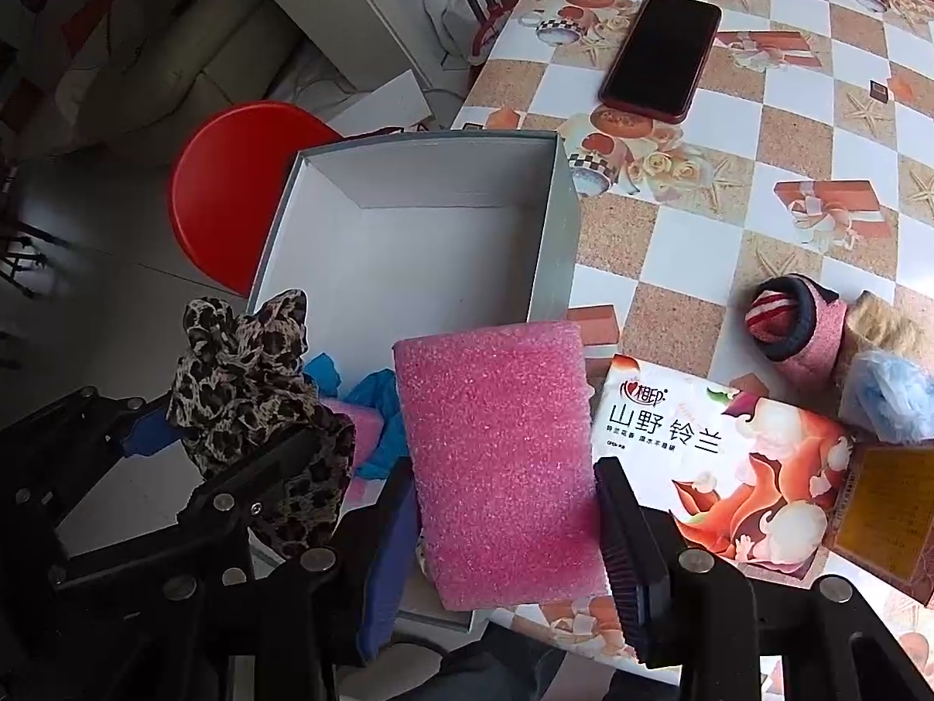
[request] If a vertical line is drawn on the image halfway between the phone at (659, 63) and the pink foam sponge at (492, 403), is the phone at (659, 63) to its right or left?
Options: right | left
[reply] right
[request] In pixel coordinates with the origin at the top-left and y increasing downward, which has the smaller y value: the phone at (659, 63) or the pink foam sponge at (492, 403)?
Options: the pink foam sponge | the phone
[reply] the phone
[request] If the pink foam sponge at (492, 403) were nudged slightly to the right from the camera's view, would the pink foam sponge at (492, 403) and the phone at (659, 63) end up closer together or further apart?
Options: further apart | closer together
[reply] closer together
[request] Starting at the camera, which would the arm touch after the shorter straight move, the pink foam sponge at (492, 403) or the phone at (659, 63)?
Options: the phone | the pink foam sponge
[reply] the pink foam sponge
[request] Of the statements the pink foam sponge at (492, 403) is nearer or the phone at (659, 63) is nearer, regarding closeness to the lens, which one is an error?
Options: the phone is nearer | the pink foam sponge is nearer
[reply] the phone is nearer
